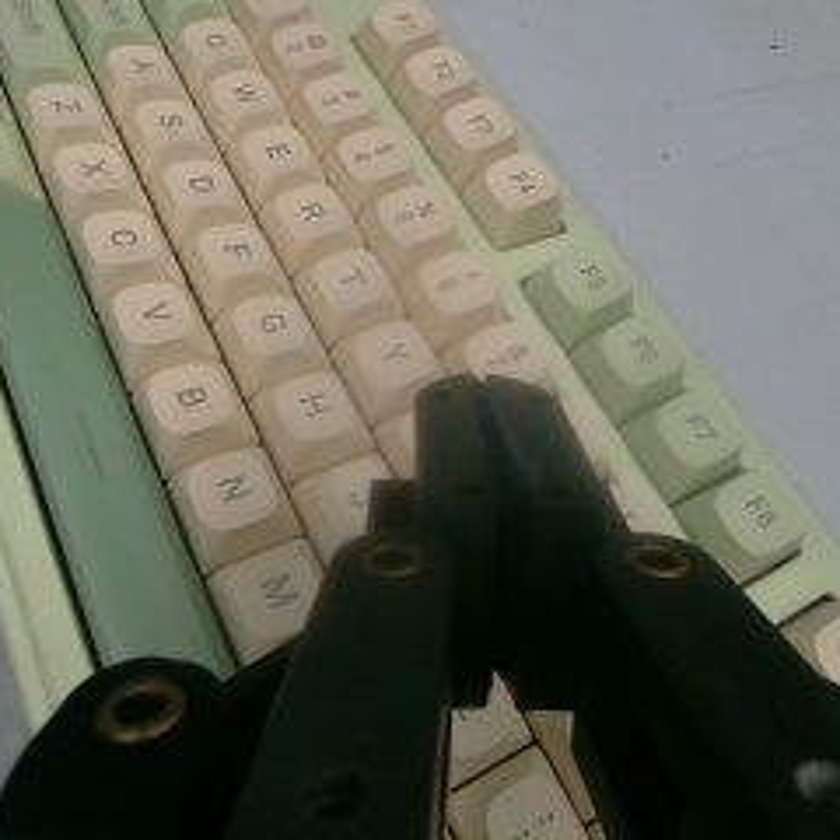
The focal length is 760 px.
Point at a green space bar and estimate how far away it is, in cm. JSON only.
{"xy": [124, 551], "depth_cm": 11.8}
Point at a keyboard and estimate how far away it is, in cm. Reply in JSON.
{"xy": [236, 218], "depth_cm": 15.6}
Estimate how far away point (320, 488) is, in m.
0.129
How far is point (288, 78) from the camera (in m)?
0.178
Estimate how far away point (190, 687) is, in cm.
6.1
